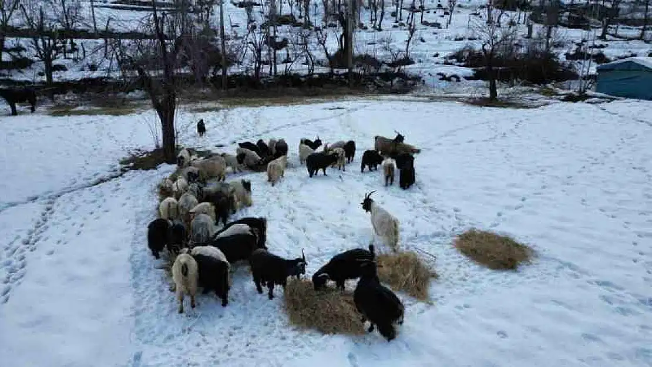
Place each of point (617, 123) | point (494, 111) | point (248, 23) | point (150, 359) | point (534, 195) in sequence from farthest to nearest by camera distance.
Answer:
point (248, 23), point (494, 111), point (617, 123), point (534, 195), point (150, 359)

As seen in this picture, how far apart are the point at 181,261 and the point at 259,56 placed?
2687 cm

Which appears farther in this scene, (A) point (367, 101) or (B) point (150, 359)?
(A) point (367, 101)

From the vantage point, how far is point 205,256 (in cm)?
552

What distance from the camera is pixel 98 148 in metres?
13.8

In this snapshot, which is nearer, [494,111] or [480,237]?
[480,237]

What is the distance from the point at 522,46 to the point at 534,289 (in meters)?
36.5

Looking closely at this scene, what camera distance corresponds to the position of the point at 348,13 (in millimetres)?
32875

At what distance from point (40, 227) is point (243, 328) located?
578 cm

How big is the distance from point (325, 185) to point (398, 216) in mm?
2494

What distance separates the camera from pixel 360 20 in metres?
53.5

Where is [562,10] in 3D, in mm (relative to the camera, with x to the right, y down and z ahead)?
(33220, -24265, 56969)

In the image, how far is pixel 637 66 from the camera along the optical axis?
21922 mm

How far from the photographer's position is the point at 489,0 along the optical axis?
60.1 metres

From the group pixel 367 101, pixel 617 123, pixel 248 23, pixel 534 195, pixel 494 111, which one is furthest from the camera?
pixel 248 23

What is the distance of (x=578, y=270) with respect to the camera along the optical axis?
6469mm

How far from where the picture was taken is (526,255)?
689cm

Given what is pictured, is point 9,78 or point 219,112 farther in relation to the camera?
point 9,78

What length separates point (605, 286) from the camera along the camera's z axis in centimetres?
608

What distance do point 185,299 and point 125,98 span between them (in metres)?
22.8

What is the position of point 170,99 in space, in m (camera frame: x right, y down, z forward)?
(-4.41, -2.38, 11.47)

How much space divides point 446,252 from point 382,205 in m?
2.27

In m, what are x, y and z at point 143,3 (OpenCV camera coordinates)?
(-20.80, -20.50, 46.09)
